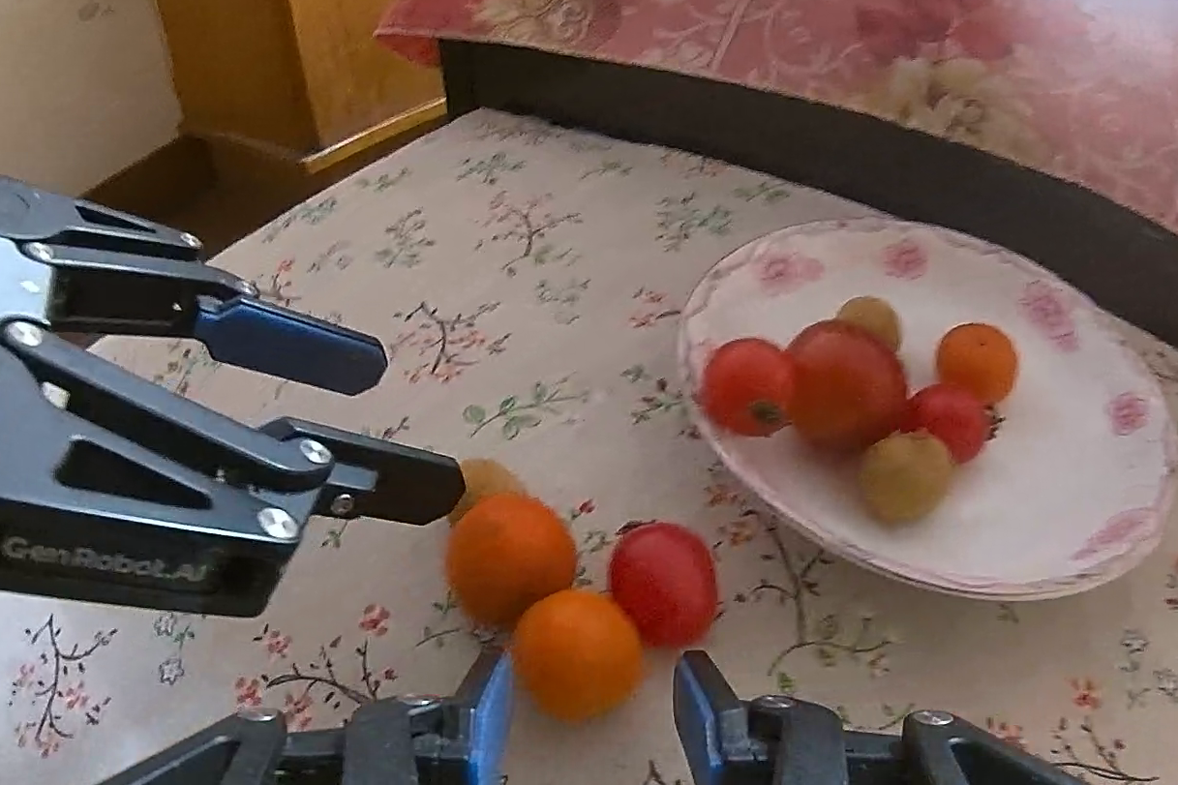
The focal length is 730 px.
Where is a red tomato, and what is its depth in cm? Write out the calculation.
Position in the image: (663, 567)
Opposite edges: (663, 522), (663, 646)
Span in the image = 646 - 522 = 124 px
True span ≈ 3.3 cm
Depth = focal length × true span / span in the image = 730 × 3.3 / 124 = 19.4 cm
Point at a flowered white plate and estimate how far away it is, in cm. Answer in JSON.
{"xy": [1061, 505], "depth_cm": 20.6}
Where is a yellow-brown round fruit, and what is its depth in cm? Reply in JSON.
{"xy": [905, 475], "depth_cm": 19.7}
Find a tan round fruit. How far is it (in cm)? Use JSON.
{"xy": [486, 479], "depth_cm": 21.5}
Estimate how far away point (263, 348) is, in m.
0.185
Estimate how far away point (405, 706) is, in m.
0.097
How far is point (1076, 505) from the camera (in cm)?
20.3
